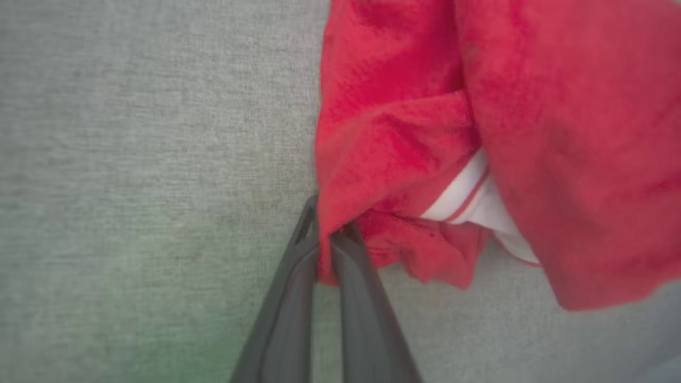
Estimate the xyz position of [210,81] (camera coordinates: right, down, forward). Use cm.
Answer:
(-5.1, -4.1, 10.4)

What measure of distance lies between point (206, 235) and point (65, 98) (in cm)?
7.2

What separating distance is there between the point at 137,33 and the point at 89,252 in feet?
0.28

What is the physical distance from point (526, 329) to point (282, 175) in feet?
0.46

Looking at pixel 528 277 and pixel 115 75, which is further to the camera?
pixel 528 277

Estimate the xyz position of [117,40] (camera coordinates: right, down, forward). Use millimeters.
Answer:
(-87, -57, 99)

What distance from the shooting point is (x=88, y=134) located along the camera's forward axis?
0.294 feet

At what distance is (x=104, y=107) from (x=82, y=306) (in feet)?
0.23

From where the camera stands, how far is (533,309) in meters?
0.13

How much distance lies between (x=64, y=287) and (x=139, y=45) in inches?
3.64

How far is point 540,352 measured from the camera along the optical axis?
0.13m

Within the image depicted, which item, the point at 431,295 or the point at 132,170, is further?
the point at 431,295

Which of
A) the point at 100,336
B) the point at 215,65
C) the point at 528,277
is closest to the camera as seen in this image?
the point at 100,336

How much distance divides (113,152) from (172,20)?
61 mm

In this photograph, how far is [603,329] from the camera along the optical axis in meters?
0.14

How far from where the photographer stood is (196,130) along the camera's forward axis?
0.324 ft

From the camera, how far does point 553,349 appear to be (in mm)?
128

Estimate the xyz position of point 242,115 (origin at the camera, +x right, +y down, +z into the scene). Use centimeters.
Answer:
(-3.8, -2.7, 10.4)

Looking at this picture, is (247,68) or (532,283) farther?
(532,283)

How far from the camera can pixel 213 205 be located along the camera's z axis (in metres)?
0.10

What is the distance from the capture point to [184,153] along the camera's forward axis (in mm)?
97

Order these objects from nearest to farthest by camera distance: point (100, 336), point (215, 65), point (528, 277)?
1. point (100, 336)
2. point (215, 65)
3. point (528, 277)

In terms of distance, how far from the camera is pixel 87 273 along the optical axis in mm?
84
